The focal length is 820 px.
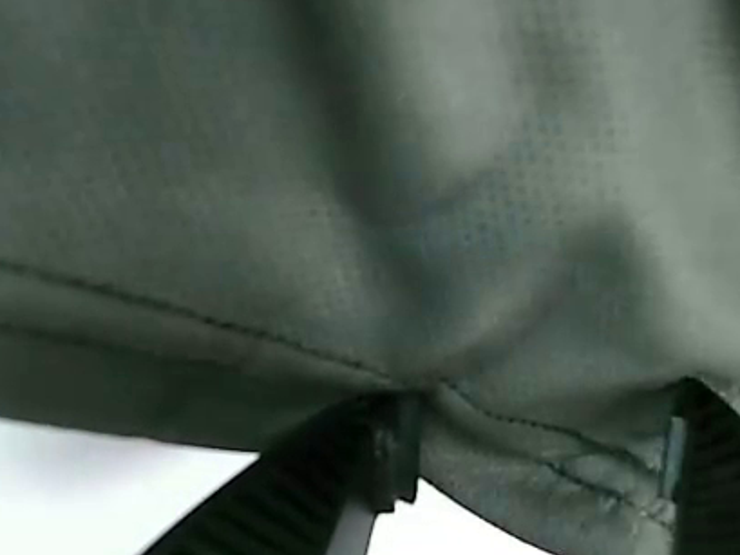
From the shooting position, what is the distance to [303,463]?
0.106 m

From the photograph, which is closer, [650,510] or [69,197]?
[69,197]

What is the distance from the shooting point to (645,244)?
0.108 meters

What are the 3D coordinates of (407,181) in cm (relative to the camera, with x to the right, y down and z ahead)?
(0.5, -1.2, 9.9)

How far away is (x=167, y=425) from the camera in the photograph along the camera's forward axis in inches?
4.65

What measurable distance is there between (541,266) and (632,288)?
0.015m

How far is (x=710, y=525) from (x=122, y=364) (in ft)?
0.256

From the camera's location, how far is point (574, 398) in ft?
0.415

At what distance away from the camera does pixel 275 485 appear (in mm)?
102

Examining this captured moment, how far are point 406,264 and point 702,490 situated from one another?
48 millimetres

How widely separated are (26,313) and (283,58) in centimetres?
4.6

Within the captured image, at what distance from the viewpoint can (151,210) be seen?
98mm

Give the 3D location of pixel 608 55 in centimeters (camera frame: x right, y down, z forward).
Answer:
(2.7, -2.6, 9.2)

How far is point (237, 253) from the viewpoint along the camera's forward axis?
103 mm

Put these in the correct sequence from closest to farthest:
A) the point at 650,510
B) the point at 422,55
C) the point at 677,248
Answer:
the point at 422,55, the point at 677,248, the point at 650,510

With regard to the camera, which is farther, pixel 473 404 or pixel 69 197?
pixel 473 404

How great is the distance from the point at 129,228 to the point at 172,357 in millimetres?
23

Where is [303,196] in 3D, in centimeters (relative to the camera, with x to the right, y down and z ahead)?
(-0.8, -1.0, 10.0)

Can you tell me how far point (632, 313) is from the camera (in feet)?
0.379

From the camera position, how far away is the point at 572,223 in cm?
10.4

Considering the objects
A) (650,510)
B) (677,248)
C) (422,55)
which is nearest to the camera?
(422,55)

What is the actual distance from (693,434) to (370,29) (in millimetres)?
70

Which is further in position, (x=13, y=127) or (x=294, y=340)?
(x=294, y=340)
